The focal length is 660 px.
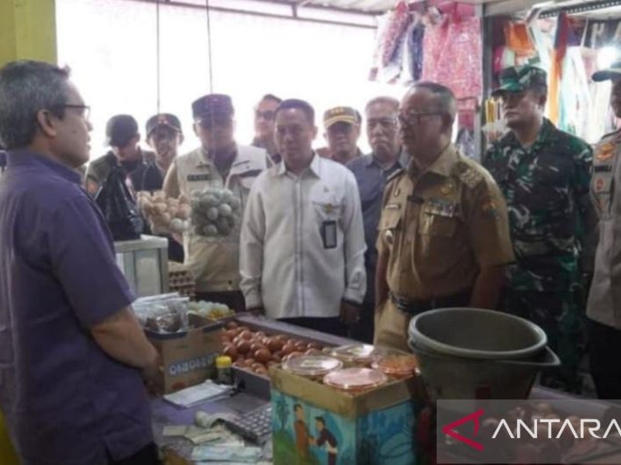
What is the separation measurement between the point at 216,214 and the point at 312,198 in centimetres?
61

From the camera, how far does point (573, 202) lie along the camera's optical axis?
296cm

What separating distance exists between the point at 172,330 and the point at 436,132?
4.01 ft

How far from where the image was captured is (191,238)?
10.9ft

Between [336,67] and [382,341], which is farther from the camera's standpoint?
[336,67]

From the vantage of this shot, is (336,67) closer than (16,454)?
No

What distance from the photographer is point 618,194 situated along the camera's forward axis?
2.58 metres

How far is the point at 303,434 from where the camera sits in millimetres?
1437

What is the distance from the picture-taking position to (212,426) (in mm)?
1847

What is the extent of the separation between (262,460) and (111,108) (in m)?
3.81

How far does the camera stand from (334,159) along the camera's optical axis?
3916 mm

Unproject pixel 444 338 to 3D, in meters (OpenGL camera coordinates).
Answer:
(0.31, -0.25, -1.54)

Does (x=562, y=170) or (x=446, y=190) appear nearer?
(x=446, y=190)

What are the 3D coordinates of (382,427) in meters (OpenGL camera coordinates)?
(0.15, -0.41, -1.39)

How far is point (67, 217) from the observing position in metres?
1.50

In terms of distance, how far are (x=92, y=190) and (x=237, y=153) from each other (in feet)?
2.78

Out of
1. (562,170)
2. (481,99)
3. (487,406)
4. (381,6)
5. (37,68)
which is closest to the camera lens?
(487,406)

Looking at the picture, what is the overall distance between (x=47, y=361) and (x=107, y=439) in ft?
0.77

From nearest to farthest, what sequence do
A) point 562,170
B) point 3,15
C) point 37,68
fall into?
point 37,68
point 3,15
point 562,170

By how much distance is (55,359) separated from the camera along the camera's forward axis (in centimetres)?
157

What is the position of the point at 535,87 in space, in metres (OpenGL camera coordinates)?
(1.05, 0.68, -3.08)

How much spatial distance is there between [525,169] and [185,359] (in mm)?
1755

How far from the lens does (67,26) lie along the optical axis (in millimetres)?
4611
